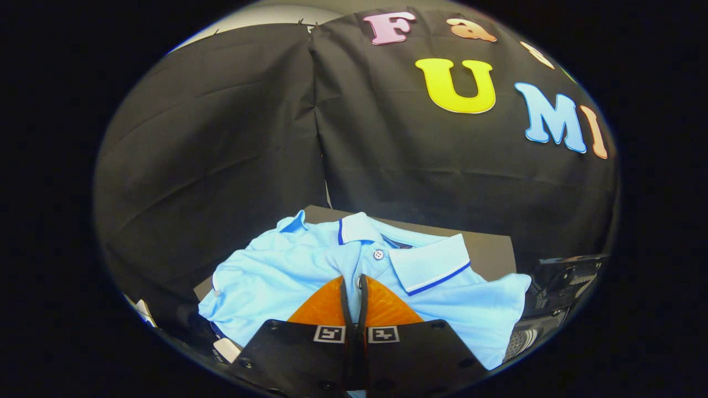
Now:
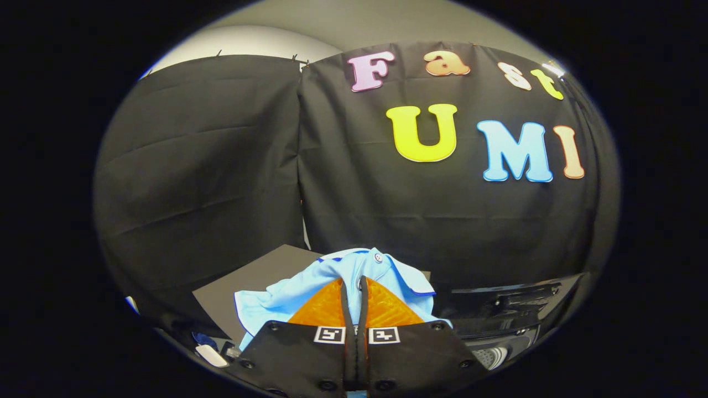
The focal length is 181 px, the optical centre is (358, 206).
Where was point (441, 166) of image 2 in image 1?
[480, 119]
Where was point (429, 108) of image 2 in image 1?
[463, 62]
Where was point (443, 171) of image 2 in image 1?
[483, 125]
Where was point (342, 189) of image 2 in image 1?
[369, 141]
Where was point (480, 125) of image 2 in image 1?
[517, 85]
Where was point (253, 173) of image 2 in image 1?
[265, 129]
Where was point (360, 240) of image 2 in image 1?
[391, 197]
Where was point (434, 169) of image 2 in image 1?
[473, 122]
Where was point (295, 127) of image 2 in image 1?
[310, 81]
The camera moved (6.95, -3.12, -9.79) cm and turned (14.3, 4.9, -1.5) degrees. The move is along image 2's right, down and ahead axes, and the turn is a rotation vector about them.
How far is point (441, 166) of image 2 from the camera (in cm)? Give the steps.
Match in image 1: (480, 119)
Lens distortion: too large to triangulate
Depth by eye ≈ 71.0 cm
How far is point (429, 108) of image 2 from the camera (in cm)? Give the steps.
Match in image 1: (463, 62)
Lens distortion: too large to triangulate
Depth by eye ≈ 66.0 cm
